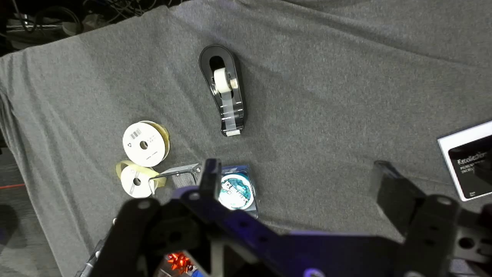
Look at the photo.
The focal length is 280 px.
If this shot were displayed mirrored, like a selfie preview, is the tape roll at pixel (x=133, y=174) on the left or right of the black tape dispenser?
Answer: right
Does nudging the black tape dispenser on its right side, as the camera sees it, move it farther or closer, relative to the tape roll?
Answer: closer
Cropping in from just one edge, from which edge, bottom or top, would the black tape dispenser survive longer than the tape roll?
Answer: bottom
